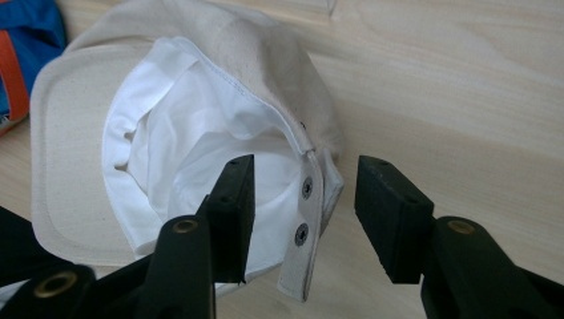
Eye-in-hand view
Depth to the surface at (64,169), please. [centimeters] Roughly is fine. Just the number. 24
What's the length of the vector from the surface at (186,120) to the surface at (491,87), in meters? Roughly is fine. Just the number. 0.20
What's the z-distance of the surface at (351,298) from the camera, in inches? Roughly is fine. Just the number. 8
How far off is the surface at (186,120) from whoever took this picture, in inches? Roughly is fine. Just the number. 8
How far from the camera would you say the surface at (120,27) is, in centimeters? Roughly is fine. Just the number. 19
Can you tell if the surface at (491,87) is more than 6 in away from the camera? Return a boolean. True
